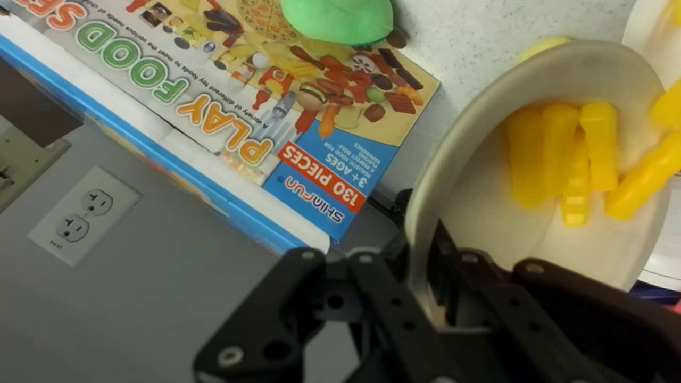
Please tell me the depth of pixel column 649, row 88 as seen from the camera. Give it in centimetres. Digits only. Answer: 15.6
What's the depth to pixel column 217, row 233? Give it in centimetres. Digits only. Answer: 87.2
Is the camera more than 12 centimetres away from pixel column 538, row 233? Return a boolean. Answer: True
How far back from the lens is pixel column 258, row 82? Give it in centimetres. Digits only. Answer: 27.8
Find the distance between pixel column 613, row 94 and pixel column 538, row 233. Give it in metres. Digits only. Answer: 0.076
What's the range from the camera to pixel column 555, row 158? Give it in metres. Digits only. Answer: 0.172
